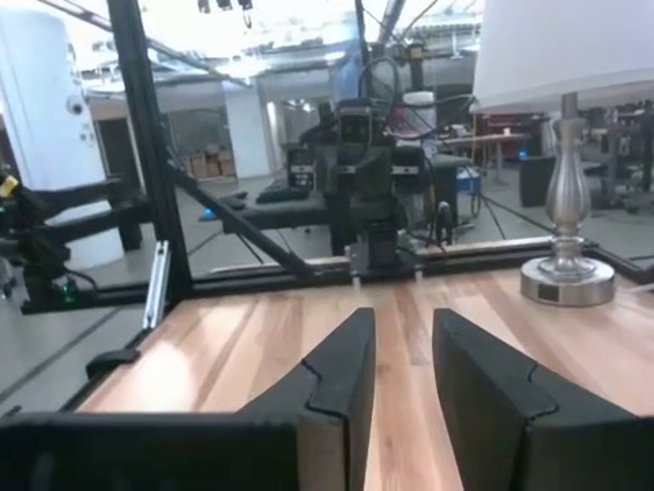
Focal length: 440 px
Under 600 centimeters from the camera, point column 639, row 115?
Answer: Yes.
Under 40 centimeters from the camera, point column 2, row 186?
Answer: No.
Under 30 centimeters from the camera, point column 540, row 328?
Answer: No.
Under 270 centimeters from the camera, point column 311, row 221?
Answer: Yes.
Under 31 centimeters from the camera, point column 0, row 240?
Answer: No.
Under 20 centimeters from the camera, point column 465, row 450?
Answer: Yes.
